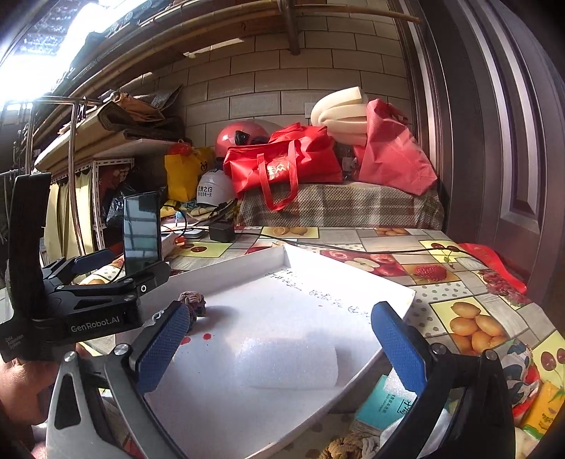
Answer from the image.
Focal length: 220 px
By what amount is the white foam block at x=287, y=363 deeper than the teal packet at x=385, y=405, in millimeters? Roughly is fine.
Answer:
Something like 57 mm.
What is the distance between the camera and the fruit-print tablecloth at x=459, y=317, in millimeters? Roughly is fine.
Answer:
Estimated at 212 mm.
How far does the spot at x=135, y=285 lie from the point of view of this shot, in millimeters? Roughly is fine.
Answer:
That's 124 mm.
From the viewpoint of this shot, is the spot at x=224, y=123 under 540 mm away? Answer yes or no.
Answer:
No
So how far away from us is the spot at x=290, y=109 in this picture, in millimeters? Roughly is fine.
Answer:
Depth: 936 mm.
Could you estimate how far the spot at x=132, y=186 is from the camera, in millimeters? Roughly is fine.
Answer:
887 mm.
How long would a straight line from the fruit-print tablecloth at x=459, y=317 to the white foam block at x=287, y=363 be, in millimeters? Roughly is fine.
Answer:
Around 249 mm.
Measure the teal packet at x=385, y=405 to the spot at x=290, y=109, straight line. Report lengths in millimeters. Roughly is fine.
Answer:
Around 1123 mm.
